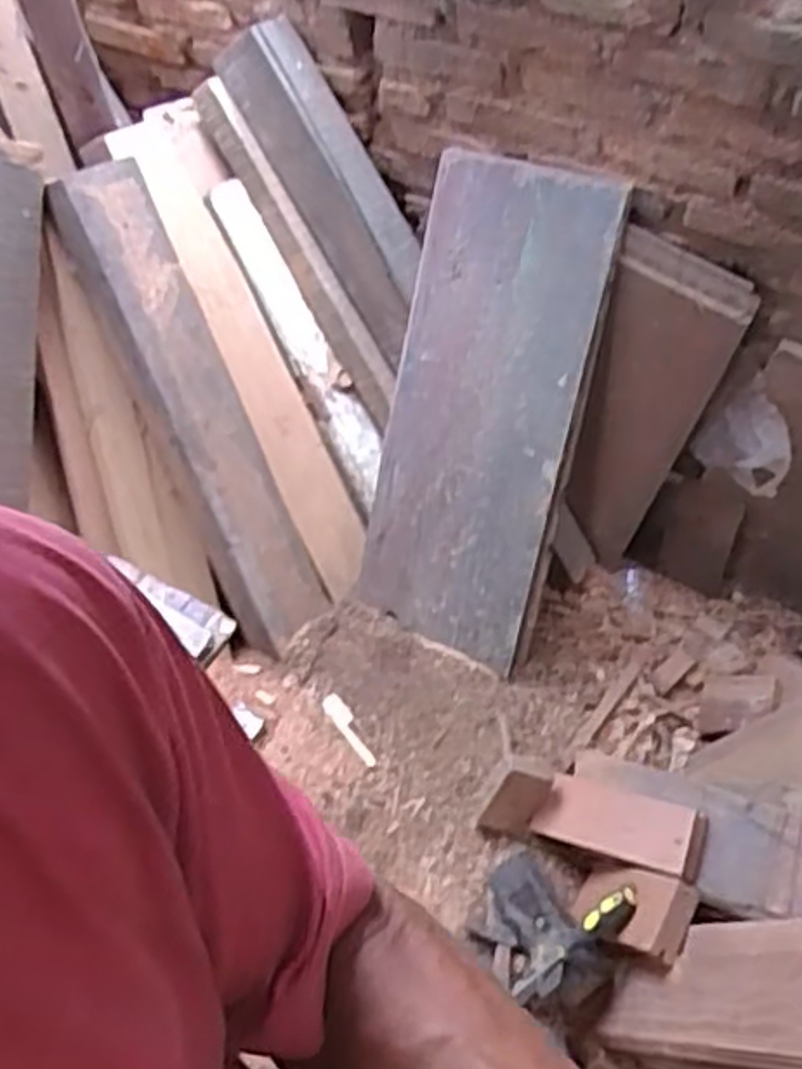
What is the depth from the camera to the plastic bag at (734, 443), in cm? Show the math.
Edges: (763, 373), (705, 470)
Physical span across the line of sight ≈ 17.2 cm
Span in pixels = √((763 − 705)² + (470 − 373)²) = 113 px
Focal length ≈ 970 px
Distance from the camera = focal length × physical span / span in pixels = 970 × 17.2 / 113 = 147.6 cm
